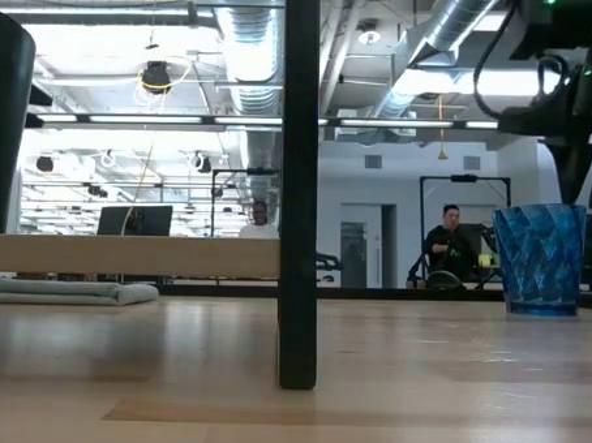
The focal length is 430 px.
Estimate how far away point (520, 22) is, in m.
0.408
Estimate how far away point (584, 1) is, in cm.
38.5
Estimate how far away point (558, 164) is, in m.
0.454
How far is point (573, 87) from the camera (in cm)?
44.4
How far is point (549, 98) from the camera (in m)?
0.467
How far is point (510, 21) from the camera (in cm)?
43.4
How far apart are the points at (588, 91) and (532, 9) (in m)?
0.101
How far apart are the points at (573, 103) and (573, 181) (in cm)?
8.4
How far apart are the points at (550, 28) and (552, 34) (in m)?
0.007
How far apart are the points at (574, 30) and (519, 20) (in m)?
0.048
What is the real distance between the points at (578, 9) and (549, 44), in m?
0.034
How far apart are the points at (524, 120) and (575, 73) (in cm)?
9.7
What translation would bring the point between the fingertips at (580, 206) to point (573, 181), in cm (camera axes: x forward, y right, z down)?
-2.4, -2.6, -2.4
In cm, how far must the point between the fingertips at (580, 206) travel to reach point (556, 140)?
8.6
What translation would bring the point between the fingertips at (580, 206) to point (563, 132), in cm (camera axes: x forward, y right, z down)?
-5.3, -5.6, -6.8
